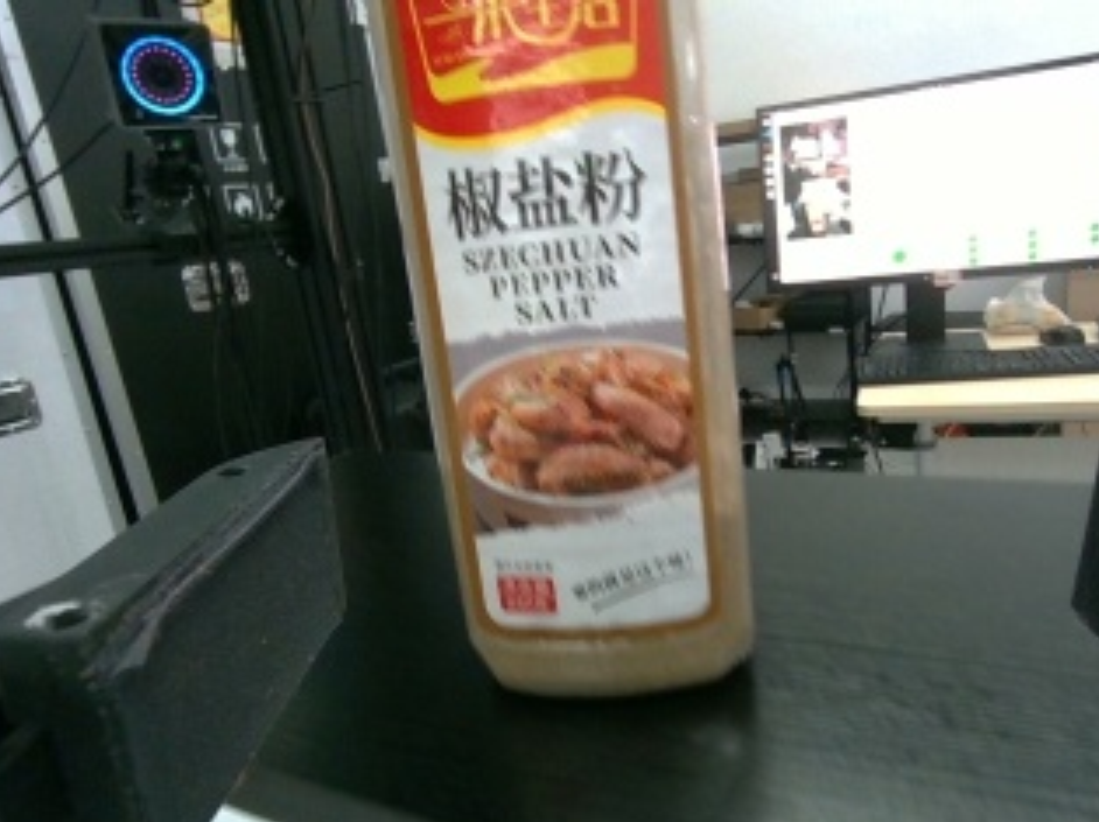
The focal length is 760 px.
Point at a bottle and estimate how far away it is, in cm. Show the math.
Position in the image: (572, 334)
Edges: (425, 358), (730, 316)
Size in pixels = √((730 − 425)² + (358 − 316)²) = 308 px
Real size ≈ 6.7 cm
Depth = focal length × real size ÷ size in pixels = 760 × 6.7 ÷ 308 = 16.5 cm
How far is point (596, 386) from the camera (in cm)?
15.9
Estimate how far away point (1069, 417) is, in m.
1.137
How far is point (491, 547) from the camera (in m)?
0.171
